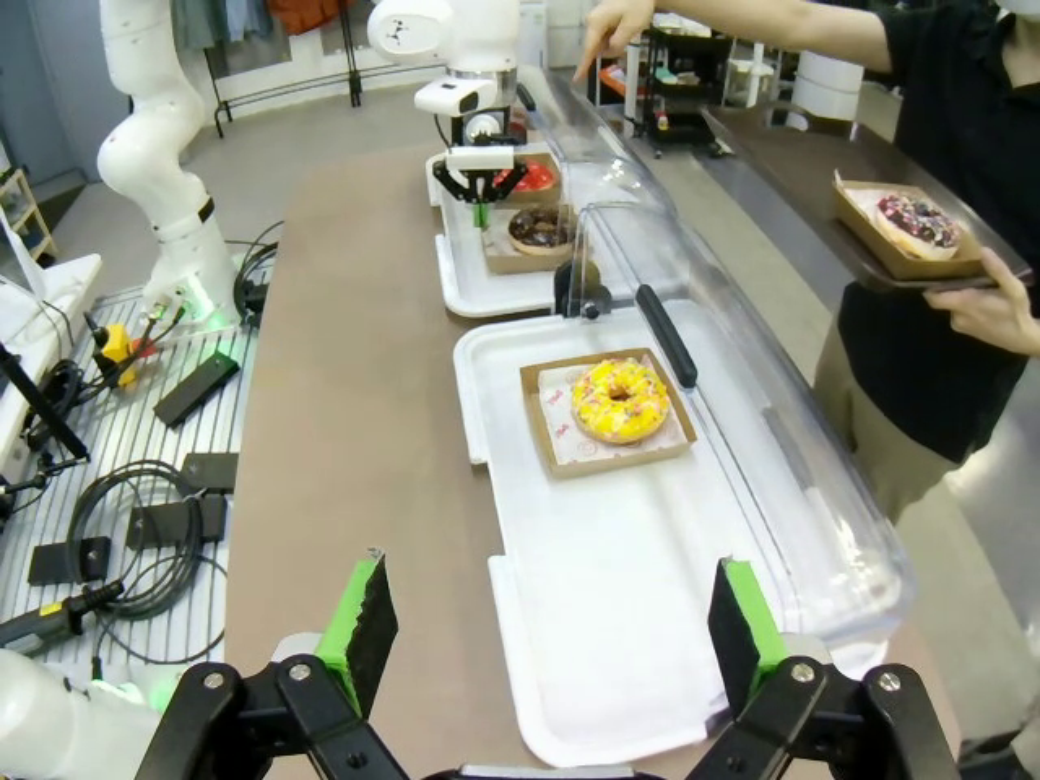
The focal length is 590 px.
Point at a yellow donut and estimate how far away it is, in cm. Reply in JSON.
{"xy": [619, 398], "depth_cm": 57.1}
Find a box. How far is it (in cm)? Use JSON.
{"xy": [634, 455], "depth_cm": 52.7}
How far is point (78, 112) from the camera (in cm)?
279.3
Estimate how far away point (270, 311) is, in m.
0.73
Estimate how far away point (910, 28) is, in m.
0.46
